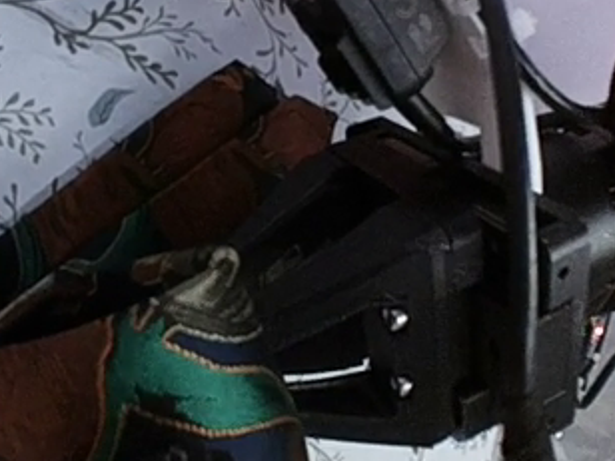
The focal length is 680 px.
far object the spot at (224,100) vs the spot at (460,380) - The spot at (224,100).
